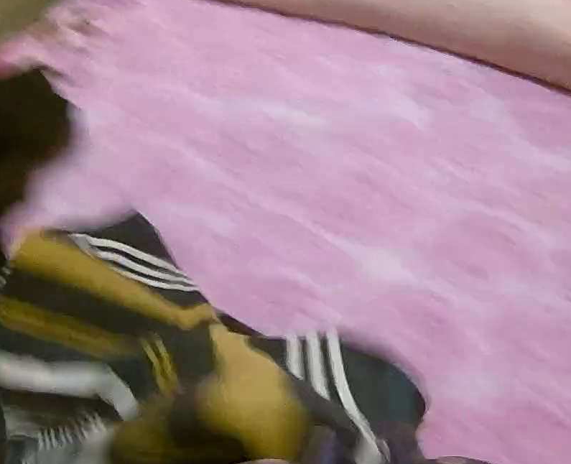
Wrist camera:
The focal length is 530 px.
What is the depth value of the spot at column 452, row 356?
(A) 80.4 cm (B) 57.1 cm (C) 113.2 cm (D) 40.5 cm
D

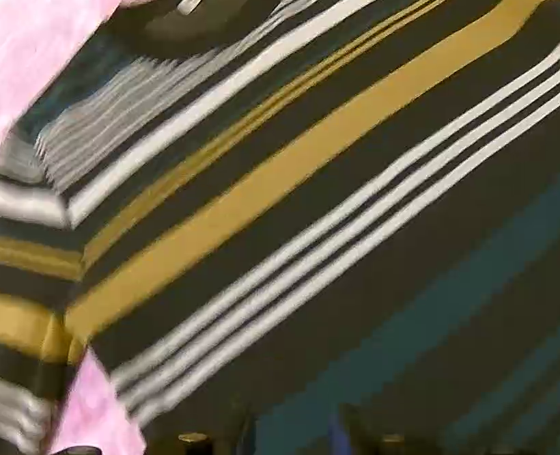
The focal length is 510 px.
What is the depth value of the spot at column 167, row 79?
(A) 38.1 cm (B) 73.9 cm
A

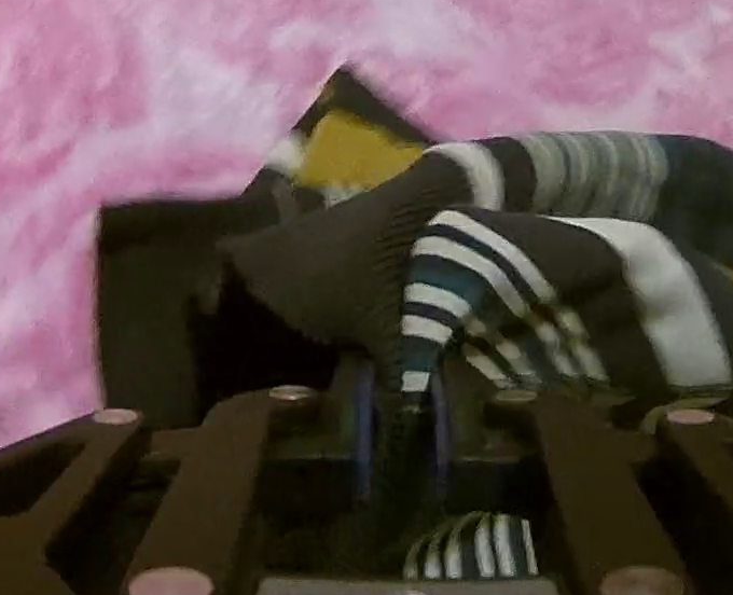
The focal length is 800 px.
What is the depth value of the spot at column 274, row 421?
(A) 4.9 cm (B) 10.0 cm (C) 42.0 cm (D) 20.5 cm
B

